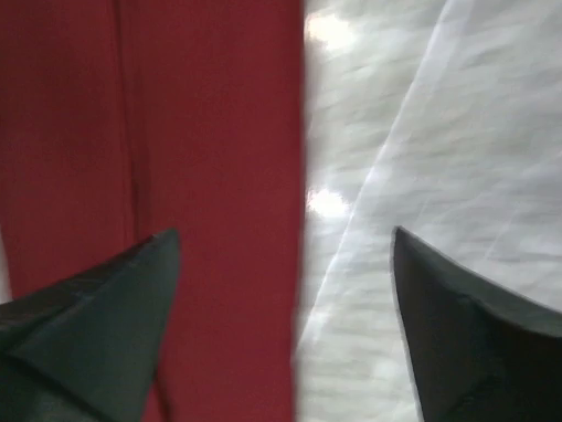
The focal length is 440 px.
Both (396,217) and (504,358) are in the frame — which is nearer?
(504,358)

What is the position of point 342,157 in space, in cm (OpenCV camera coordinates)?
(3.3, -2.9, 23.2)

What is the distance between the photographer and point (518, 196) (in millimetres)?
211

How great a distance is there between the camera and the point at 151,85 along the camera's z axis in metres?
0.25

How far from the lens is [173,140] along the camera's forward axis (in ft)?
0.83

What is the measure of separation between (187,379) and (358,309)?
0.14 metres

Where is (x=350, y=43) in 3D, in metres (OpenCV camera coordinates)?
(0.035, -0.084, 0.213)

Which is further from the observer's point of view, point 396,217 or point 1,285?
point 1,285

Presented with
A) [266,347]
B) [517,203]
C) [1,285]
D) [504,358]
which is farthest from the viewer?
[1,285]

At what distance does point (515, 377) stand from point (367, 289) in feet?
0.62

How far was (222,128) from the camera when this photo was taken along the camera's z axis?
241 mm

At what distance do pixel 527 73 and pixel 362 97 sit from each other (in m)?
0.08

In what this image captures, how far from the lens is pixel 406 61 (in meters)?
0.21

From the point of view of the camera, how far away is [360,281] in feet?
0.82

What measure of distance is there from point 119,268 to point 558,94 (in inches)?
7.87

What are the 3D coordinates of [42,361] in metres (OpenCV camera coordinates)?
(-0.040, 0.025, 0.075)

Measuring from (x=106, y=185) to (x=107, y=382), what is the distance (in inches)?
7.91

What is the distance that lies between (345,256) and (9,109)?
0.23m

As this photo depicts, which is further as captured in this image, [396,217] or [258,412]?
[258,412]

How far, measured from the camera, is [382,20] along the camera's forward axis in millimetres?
205

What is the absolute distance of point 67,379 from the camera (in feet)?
0.27

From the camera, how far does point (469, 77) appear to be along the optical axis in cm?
20.1

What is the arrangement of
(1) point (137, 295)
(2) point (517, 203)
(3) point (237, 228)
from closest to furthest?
(1) point (137, 295), (2) point (517, 203), (3) point (237, 228)
